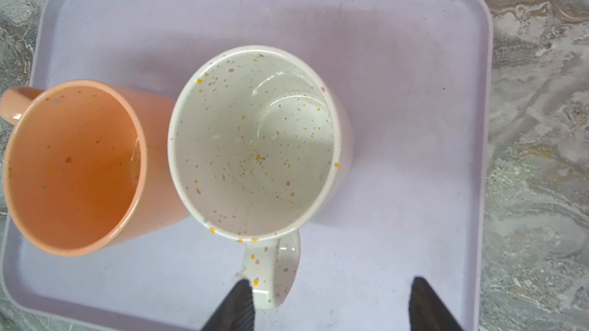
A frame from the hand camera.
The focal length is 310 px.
Query: How much more must the gripper move forward for its fingers to be level with the speckled white cup, in inches? Reply in plain English.
Result: Still 6.0 in.
Query: How far must the arm move sideways so the gripper is aligned with the speckled white cup, in inches? Reply in plain English.
Result: Looks like 2.1 in to the left.
Query: How far must the arm move sideways so the gripper is aligned with the peach mug at (89, 188), in inches? Reply in plain English.
Result: Approximately 6.5 in to the left.
Query: What's the along-axis gap between the gripper tips and the peach mug at (89, 188), in inches? Reply in plain English.
Result: 4.3 in in the pointing direction.
